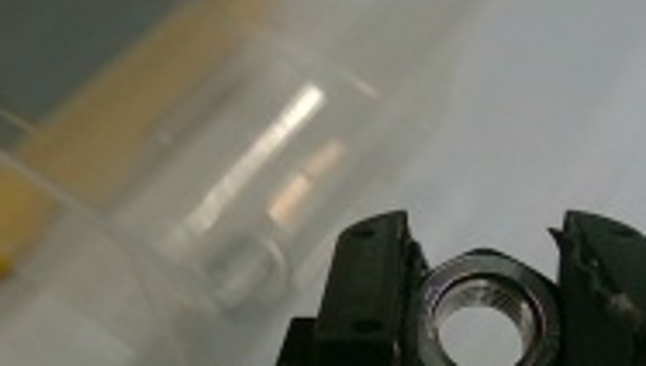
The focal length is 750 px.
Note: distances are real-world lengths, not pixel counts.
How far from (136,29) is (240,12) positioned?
0.156ft

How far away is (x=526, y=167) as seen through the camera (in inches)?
9.98

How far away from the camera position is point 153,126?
252 mm

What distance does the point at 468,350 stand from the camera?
0.214 meters

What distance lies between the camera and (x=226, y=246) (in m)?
0.134

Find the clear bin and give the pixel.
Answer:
(253, 60)

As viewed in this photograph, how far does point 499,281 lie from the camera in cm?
9.2

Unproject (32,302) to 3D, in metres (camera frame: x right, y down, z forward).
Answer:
(-0.086, 0.036, 0.233)

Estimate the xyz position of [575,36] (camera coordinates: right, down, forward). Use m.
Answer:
(0.099, -0.057, 0.290)

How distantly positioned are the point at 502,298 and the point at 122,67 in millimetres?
153

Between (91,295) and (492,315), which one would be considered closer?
(91,295)

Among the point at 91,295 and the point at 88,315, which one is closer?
the point at 91,295

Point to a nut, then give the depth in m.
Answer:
(485, 336), 0.217 m

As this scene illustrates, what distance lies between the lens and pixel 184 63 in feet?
0.796

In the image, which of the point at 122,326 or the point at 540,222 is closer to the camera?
the point at 122,326

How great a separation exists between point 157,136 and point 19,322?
0.071 m

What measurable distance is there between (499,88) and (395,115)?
0.066 m

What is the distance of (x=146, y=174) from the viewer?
0.832 ft

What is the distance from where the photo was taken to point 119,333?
21.3cm
